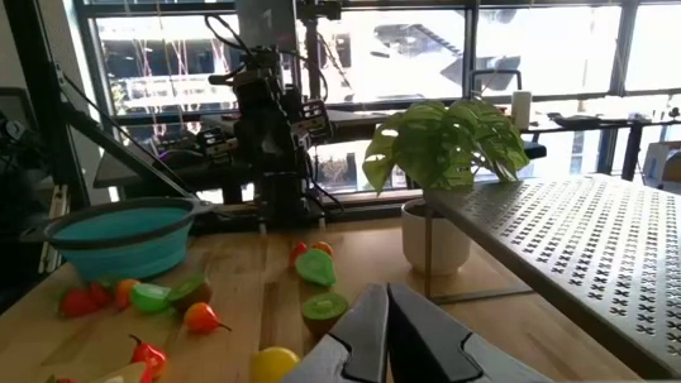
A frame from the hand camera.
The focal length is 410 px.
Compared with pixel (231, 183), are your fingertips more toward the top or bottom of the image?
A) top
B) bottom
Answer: B
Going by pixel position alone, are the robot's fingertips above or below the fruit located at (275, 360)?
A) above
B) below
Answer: A
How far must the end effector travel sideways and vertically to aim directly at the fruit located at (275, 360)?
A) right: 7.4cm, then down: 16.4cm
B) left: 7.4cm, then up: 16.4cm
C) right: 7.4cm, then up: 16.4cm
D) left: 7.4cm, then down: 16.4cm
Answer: D
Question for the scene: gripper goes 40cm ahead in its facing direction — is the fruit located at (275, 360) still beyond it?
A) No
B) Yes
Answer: A
